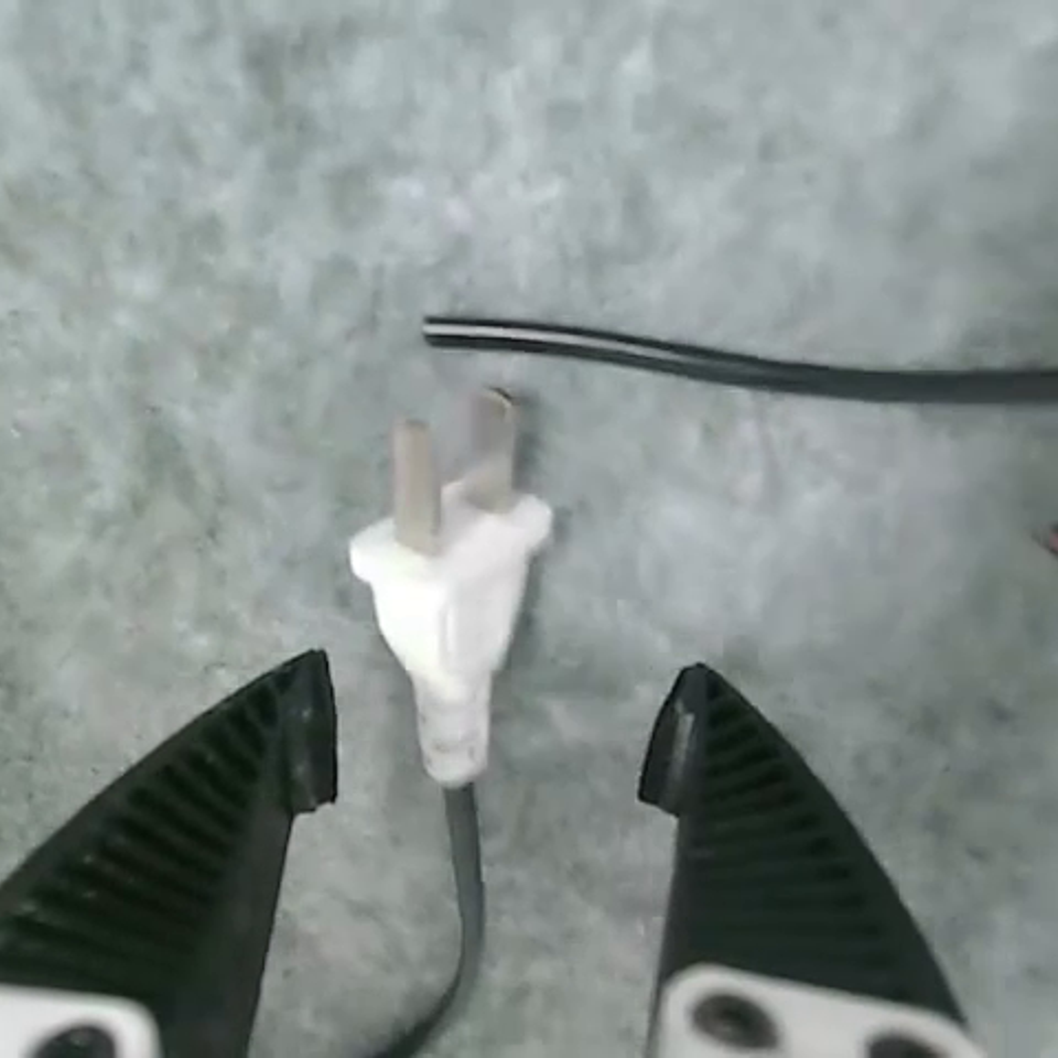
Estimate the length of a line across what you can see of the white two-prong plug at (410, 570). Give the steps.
Real size ≈ 2.4 cm
Endpoints: (350, 553), (521, 603)
Size in pixels = sqrt((521 - 350)^2 + (603 - 553)^2) = 178 px
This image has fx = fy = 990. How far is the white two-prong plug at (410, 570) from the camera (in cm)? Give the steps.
Distance = focal length * real size / size in pixels = 990 * 2.4 / 178 = 13.3 cm
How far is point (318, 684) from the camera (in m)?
0.120
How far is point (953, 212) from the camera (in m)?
0.109
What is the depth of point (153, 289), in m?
0.119
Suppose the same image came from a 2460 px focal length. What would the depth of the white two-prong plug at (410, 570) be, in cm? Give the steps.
Distance = focal length * real size / size in pixels = 2460 * 2.4 / 178 = 33.2 cm
